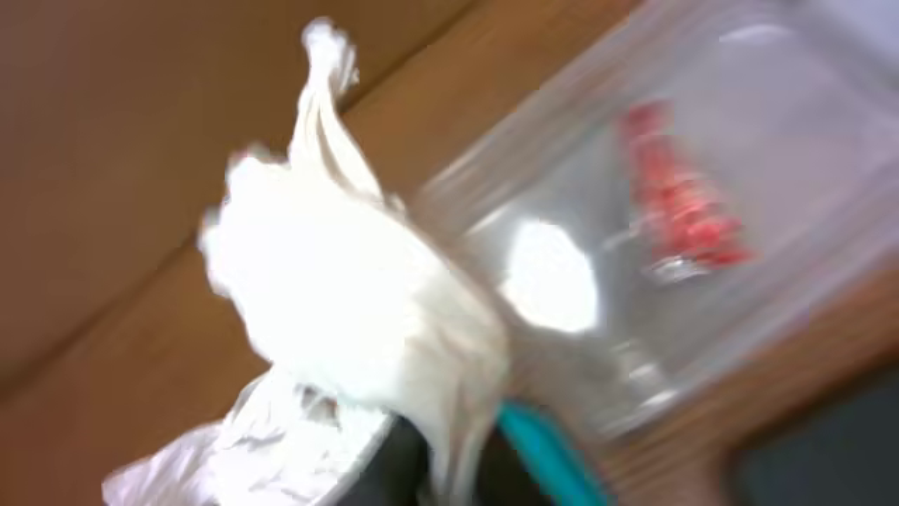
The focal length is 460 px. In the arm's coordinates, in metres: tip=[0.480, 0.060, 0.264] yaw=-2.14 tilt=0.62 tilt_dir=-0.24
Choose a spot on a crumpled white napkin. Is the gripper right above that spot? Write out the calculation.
Crumpled white napkin: at (351, 304)
Where the gripper would land: (523, 348)
Error right in the picture ≈ -0.012 m
Error up in the picture ≈ 0.023 m
Picture right, in the arm's axes = (cos(yaw), sin(yaw)) = (cos(-2.14), sin(-2.14)) = (-0.539, -0.842)
Picture up, in the arm's axes = (-sin(yaw), cos(yaw)) = (0.842, -0.539)
Move = error right × picture right + error up × picture up = -0.012 × (-0.539, -0.842) + 0.023 × (0.842, -0.539) = (0.026, -0.002) m
Target = tip + move = (0.480, 0.060) + (0.026, -0.002) = (0.506, 0.058) m
Length of the move = √(0.026² + (-0.002)²) = 0.026 m
Lined up (within 0.02 m)? 0.026 ≥ 0.02, so no
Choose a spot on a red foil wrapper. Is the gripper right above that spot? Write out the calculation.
Red foil wrapper: at (680, 211)
Where the gripper would land: (523, 348)
Error right in the picture ≈ 0.120 m
Error up in the picture ≈ 0.104 m
Picture right, in the arm's axes = (cos(yaw), sin(yaw)) = (cos(-2.14), sin(-2.14)) = (-0.539, -0.842)
Picture up, in the arm's axes = (-sin(yaw), cos(yaw)) = (0.842, -0.539)
Move = error right × picture right + error up × picture up = 0.120 × (-0.539, -0.842) + 0.104 × (0.842, -0.539) = (0.023, -0.157) m
Target = tip + move = (0.480, 0.060) + (0.023, -0.157) = (0.503, -0.097) m
Length of the move = √(0.023² + (-0.157)²) = 0.159 m
Lined up (within 0.02 m)? 0.159 ≥ 0.02, so no
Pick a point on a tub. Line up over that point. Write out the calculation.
Tub: at (787, 183)
Where the gripper would land: (523, 348)
Error right in the picture ≈ 0.192 m
Error up in the picture ≈ 0.121 m
Picture right, in the arm's axes = (cos(yaw), sin(yaw)) = (cos(-2.14), sin(-2.14)) = (-0.539, -0.842)
Picture up, in the arm's axes = (-sin(yaw), cos(yaw)) = (0.842, -0.539)
Move = error right × picture right + error up × picture up = 0.192 × (-0.539, -0.842) + 0.121 × (0.842, -0.539) = (-0.002, -0.227) m
Target = tip + move = (0.480, 0.060) + (-0.002, -0.227) = (0.478, -0.167) m
Length of the move = √((-0.002)² + (-0.227)²) = 0.227 m
Lined up already (within 0.02 m)? 0.227 ≥ 0.02, so no
